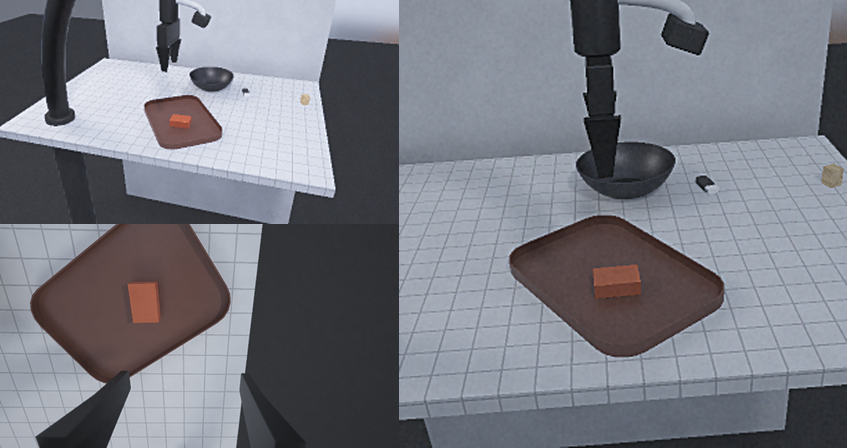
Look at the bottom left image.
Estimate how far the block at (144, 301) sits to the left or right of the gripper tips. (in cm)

From here, 7.5 centimetres left.

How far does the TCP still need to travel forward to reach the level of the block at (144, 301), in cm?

The block at (144, 301) is 19.1 centimetres ahead.

